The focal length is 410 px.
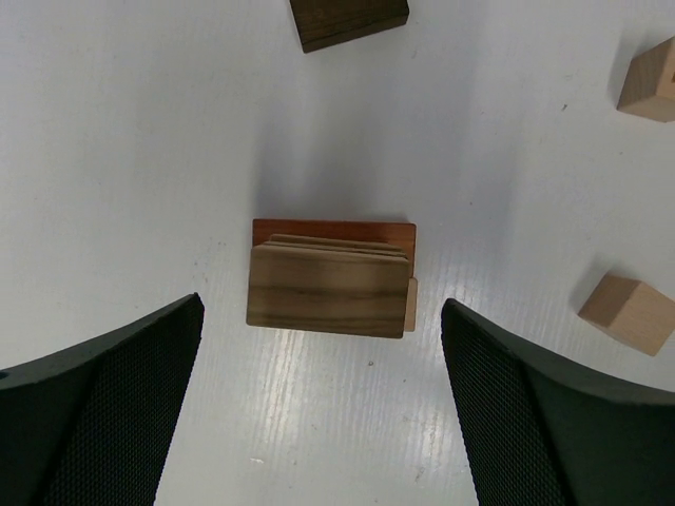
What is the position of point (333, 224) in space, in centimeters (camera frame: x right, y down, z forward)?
(-0.1, -1.7, 22.9)

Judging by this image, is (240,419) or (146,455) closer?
(146,455)

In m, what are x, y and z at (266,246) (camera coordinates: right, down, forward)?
(-0.026, -0.004, 0.157)

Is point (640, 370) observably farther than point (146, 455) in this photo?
Yes

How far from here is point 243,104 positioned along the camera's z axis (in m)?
0.235

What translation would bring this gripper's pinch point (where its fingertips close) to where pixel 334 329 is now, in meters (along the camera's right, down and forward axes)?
(0.005, 0.010, 0.006)

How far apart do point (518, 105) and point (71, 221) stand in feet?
0.882

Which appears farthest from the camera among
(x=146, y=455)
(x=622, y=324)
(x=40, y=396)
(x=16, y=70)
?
(x=16, y=70)

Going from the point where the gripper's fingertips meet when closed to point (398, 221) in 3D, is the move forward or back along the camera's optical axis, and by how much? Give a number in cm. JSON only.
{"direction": "forward", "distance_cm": 9.0}

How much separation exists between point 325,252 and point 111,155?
16.3 cm

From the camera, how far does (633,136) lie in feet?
0.762

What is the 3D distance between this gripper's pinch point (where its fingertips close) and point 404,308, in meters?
0.032

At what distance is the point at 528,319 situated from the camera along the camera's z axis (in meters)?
0.243

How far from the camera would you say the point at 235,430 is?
0.253 meters

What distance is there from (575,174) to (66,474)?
261 mm

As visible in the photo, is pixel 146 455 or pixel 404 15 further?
pixel 404 15

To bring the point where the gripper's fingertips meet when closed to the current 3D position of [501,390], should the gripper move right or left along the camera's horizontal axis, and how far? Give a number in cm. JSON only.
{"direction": "right", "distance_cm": 4.4}

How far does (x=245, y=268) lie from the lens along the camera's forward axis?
0.799ft

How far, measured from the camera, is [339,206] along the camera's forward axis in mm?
239

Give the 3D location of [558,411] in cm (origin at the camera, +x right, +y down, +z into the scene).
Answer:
(3.8, 2.7, 7.0)

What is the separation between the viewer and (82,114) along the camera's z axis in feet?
0.778

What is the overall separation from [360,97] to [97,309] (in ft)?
0.657

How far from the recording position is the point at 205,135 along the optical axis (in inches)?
9.33

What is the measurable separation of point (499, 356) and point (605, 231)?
189 mm

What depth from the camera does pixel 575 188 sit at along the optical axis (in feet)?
0.773

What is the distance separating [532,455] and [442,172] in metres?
0.181

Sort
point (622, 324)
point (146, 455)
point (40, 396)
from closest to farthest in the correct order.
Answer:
point (40, 396)
point (146, 455)
point (622, 324)
